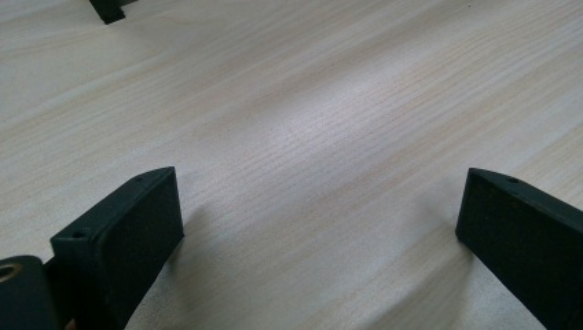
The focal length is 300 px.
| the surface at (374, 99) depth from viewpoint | 0.15 meters |
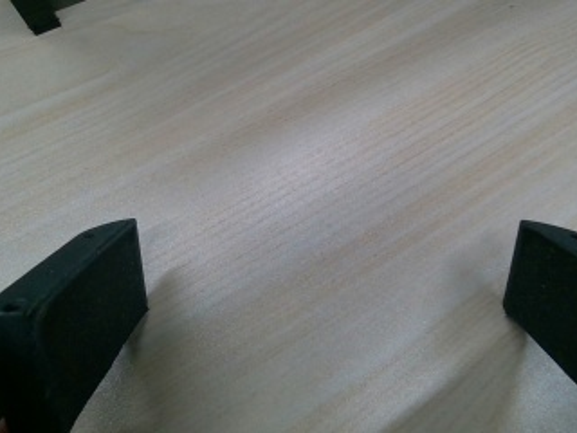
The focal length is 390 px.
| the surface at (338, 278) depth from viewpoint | 0.12 meters |
